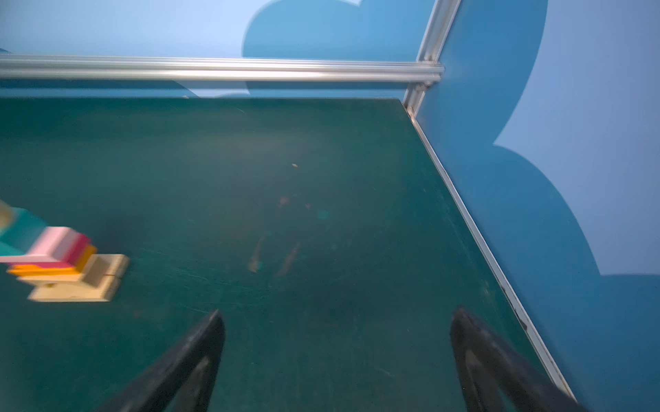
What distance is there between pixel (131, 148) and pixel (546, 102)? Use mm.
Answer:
662 millimeters
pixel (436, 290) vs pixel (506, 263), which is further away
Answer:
pixel (506, 263)
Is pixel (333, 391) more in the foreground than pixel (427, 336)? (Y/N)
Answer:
Y
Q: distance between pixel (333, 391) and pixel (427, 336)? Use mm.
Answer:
123 millimeters
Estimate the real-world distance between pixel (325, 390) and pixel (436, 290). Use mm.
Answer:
177 millimeters
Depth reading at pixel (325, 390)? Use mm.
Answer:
243 millimeters
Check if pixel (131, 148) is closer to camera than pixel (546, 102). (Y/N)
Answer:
N
